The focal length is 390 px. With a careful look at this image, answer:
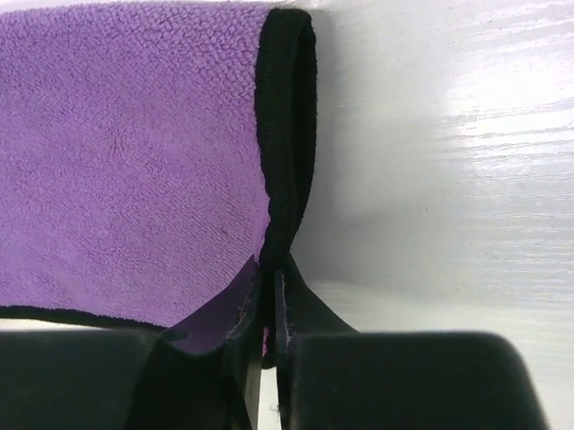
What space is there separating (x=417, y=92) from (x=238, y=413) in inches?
3.60

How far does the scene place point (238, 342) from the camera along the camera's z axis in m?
0.07

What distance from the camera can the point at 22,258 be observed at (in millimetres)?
183

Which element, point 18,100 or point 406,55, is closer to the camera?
point 406,55

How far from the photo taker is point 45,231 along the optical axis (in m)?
0.17

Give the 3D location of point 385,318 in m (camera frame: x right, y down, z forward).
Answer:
(0.037, 0.039, 0.148)

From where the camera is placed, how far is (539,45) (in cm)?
9.5

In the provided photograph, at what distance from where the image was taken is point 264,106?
110mm

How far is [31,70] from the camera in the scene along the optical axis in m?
0.13

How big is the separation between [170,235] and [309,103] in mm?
76

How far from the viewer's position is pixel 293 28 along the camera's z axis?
0.10m

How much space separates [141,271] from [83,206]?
0.04 meters

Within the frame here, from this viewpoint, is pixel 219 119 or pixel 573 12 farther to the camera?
pixel 219 119

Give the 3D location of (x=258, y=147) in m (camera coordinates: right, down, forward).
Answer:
(-0.009, -0.021, 0.119)

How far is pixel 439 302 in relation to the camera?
13.8cm

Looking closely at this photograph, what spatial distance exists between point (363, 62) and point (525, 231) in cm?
7.1

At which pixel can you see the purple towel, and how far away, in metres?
(118, 150), 0.141 metres

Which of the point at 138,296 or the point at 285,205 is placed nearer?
the point at 285,205
